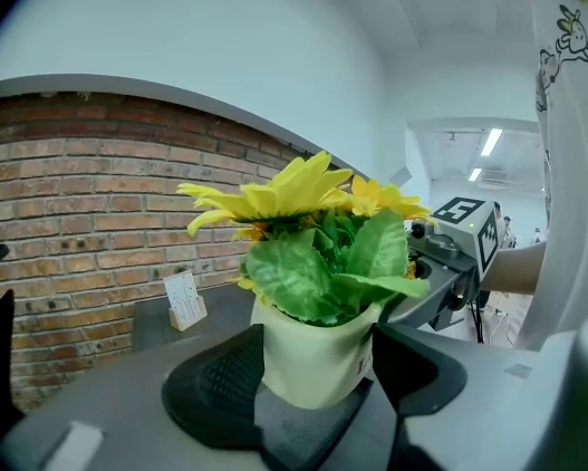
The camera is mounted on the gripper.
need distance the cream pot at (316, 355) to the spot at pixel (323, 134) 93.7 centimeters
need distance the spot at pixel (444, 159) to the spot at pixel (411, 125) 327.4 centimeters
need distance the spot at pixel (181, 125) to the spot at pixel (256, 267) 69.3 centimeters
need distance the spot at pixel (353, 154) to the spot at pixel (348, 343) 116.4 centimeters
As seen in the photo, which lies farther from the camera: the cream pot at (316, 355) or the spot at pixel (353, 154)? the spot at pixel (353, 154)
